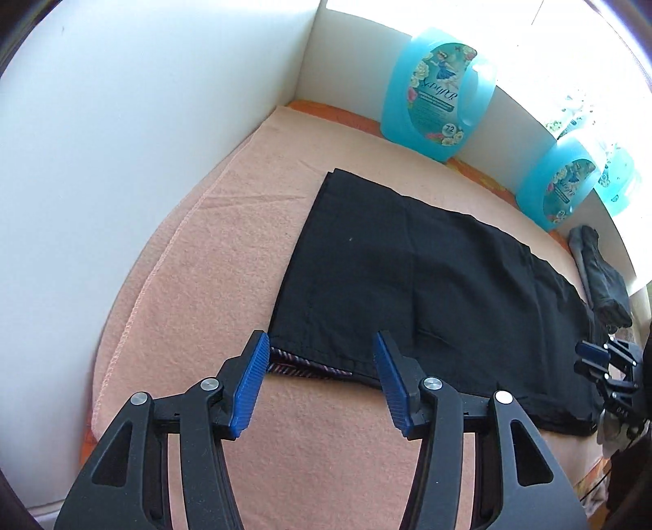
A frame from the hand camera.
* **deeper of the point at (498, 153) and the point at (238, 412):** point at (498, 153)
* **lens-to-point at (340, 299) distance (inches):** 7
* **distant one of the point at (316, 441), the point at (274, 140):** point at (274, 140)
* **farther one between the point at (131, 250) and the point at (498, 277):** point at (498, 277)
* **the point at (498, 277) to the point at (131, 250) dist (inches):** 14
